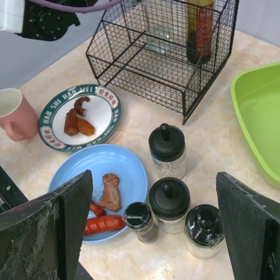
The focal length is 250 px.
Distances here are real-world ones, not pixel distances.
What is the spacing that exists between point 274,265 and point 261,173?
40.0 centimetres

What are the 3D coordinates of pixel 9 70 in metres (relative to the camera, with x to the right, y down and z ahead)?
(-0.383, -0.205, 0.771)

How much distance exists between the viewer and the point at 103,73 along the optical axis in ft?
2.132

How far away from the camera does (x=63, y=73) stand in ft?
2.407

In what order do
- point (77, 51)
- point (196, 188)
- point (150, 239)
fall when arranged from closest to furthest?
point (150, 239)
point (196, 188)
point (77, 51)

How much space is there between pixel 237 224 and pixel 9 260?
0.085 m

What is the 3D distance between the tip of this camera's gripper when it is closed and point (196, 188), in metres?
0.359

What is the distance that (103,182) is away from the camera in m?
0.512

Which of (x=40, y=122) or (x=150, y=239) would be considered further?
(x=40, y=122)

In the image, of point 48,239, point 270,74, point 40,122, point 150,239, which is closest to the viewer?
point 48,239

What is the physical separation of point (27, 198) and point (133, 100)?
0.323m

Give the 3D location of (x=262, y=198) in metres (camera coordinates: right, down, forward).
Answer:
(0.050, 0.024, 0.099)

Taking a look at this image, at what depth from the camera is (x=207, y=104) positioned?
58.9 cm

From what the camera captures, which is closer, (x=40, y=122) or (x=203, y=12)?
(x=203, y=12)

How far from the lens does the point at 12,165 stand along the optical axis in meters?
0.590

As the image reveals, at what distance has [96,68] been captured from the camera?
72.4cm

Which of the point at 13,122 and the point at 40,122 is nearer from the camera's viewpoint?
the point at 13,122

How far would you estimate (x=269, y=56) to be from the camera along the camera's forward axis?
639 mm

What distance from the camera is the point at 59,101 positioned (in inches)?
25.69

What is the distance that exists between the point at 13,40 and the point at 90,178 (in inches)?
29.07

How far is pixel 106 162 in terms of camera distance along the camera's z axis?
1.773 ft

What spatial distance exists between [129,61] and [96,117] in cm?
20.6

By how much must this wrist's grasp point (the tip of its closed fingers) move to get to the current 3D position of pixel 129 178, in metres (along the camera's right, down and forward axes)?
(-0.028, 0.055, 0.363)

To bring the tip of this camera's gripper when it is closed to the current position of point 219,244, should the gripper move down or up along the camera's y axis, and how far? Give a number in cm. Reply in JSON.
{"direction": "down", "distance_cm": 12.4}

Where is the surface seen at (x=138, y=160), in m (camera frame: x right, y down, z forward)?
(-0.003, 0.042, 0.510)

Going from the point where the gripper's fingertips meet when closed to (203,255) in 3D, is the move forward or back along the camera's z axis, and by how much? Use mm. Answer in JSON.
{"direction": "forward", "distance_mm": 238}

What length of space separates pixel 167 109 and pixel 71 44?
46.5cm
